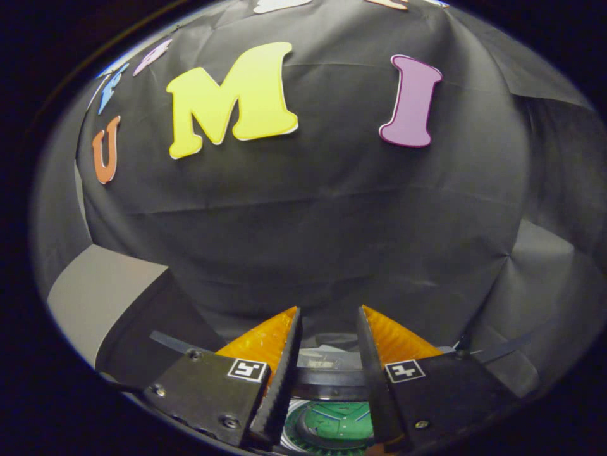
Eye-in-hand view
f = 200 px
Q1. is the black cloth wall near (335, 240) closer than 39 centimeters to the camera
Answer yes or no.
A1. No

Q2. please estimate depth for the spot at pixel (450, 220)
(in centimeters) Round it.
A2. Estimated at 45 centimeters.

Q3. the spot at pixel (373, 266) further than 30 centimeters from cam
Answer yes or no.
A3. Yes

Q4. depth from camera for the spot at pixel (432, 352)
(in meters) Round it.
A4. It's roughly 0.07 meters from the lens.

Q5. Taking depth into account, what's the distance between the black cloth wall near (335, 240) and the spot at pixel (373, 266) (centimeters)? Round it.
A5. I'd say 16 centimeters.

